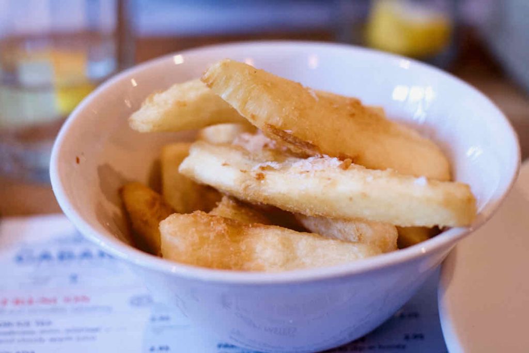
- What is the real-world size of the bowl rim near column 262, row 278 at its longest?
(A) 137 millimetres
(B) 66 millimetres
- A
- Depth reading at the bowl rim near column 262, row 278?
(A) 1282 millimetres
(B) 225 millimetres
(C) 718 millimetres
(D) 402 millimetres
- B
